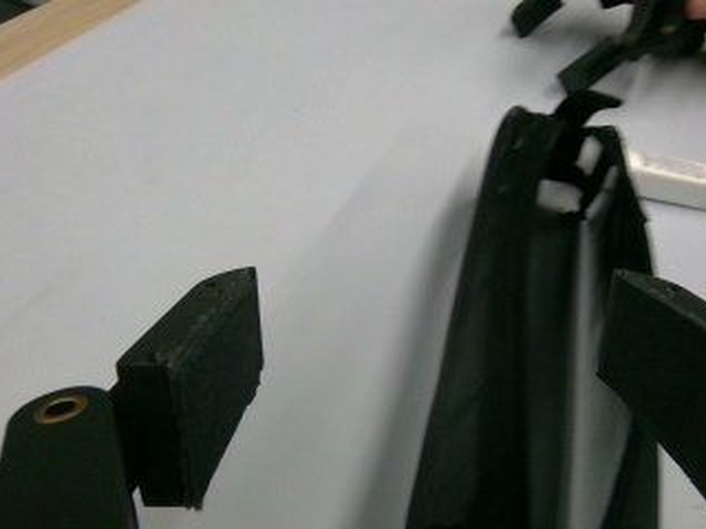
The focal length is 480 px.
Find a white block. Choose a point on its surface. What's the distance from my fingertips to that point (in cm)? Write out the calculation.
Where the fingertips would meet: at (431, 296), depth: about 11.4 cm
White block: at (680, 179), depth: about 26.5 cm
Ahead = object depth - fingertip depth = 26.5 - 11.4 = 15.1 cm
Right of the fingertips: about 15.2 cm
Down from the fingertips: about -5.5 cm
Straight-line distance = sqrt(ahead^2 + right^2 + down^2) = sqrt(15.1^2 + 15.2^2 + (-5.5)^2) = 22.1 cm
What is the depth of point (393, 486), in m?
0.18
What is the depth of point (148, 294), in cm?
22.3
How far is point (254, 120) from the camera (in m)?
0.30
